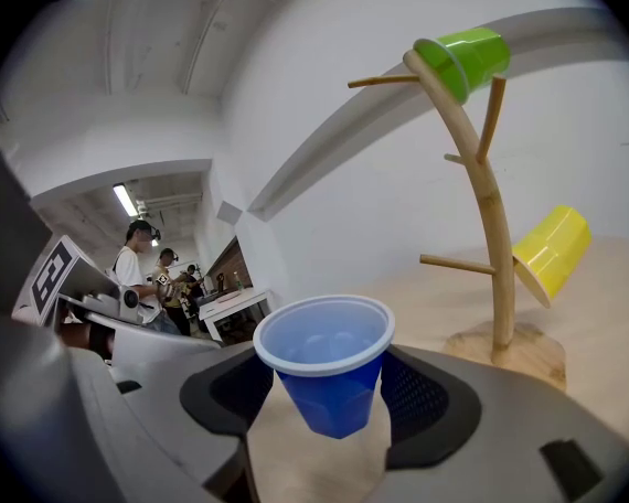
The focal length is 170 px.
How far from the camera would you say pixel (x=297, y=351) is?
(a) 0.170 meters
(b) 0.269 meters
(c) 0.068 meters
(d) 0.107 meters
d
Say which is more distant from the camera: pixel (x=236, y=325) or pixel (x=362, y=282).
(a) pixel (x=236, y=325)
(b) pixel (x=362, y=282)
a
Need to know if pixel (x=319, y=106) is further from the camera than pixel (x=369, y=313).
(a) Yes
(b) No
a
